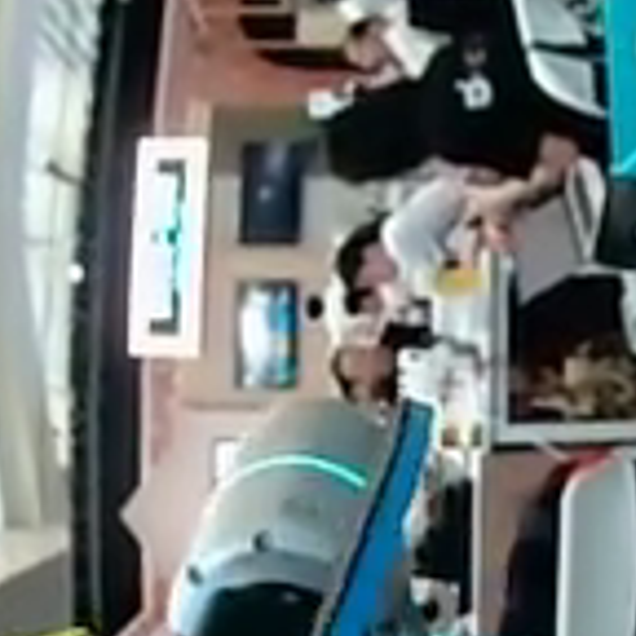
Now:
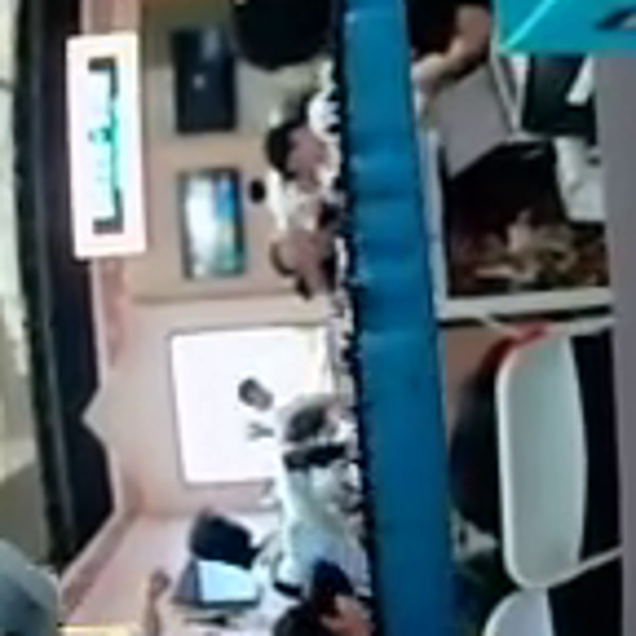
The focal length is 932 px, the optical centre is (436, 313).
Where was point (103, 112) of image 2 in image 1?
[169, 214]
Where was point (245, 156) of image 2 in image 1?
[306, 271]
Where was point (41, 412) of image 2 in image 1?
[79, 503]
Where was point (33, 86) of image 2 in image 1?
[100, 180]
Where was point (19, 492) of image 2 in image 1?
[48, 579]
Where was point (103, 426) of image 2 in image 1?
[140, 523]
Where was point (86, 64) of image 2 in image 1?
[155, 164]
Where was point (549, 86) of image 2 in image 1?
[623, 220]
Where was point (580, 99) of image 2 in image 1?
out of view
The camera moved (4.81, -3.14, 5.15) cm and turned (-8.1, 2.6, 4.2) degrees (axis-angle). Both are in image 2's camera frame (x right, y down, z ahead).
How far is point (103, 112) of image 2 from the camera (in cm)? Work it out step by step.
In image 1: (169, 214)
Lens distortion: too large to triangulate
Estimated depth: about 658.8 cm
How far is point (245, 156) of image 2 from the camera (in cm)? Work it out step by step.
In image 1: (306, 271)
Lens distortion: small
Corrected for the turn = (306, 271) rotated by (8.1, -2.6, -4.2) degrees = (252, 148)
Disparity in y = 148 - 156 = -8 px, too small to triangulate
Estimated depth: about 653.9 cm
